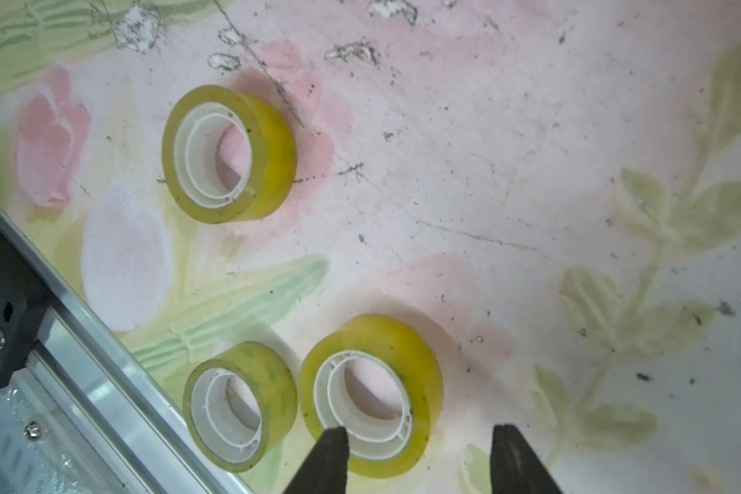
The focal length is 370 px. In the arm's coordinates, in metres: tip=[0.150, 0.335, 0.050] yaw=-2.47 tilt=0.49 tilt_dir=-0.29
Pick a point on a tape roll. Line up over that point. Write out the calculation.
Tape roll: at (388, 444)
Going straight down, the gripper lands at: (443, 394)
Gap right in the image ~ -0.017 m
Gap up in the image ~ -0.016 m
Image right, in the arm's axes = (cos(yaw), sin(yaw)) = (cos(-2.47), sin(-2.47)) = (-0.783, -0.622)
Image up, in the arm's axes = (-sin(yaw), cos(yaw)) = (0.622, -0.783)
Move = gap right * image right + gap up * image up = -0.017 * (-0.783, -0.622) + (-0.016) * (0.622, -0.783) = (0.003, 0.023) m
New position = tip + move = (0.150, 0.335) + (0.003, 0.023) = (0.153, 0.358) m
Length of the move = sqrt(0.003**2 + 0.023**2) = 0.023 m
Lined up to begin with (within 0.02 m)? 0.023 >= 0.02, so no
